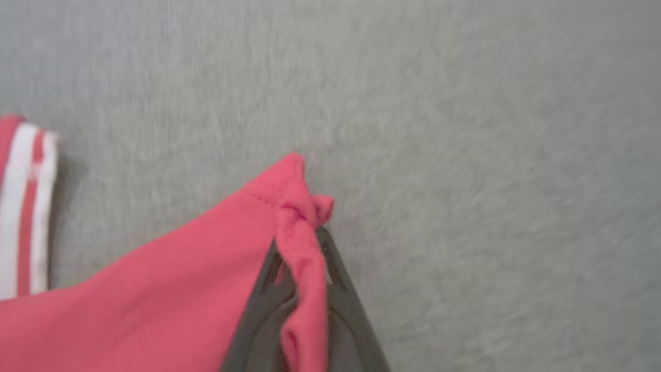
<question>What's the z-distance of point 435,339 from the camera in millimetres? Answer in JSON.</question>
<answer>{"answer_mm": 105}</answer>
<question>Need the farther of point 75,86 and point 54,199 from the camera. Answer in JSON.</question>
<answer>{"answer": "point 75,86"}</answer>
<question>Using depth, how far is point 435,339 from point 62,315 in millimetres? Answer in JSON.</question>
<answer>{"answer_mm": 107}</answer>
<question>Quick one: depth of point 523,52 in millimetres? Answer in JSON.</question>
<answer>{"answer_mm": 149}</answer>
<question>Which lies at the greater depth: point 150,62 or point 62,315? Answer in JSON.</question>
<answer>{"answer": "point 150,62"}</answer>
